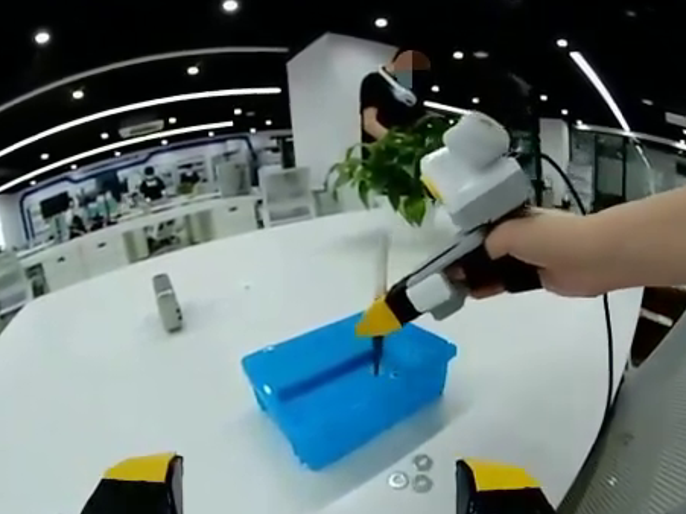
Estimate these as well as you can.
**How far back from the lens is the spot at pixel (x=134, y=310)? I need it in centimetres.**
The depth is 53.5 cm.

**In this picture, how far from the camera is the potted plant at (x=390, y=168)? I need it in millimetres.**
That's 741 mm.

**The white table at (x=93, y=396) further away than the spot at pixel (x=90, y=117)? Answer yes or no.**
No

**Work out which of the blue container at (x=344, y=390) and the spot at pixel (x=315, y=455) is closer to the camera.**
The nearer one is the spot at pixel (x=315, y=455).

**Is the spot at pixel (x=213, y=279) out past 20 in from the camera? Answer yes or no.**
Yes

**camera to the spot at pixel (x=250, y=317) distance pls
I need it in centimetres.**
The spot at pixel (x=250, y=317) sits about 47.8 cm away.

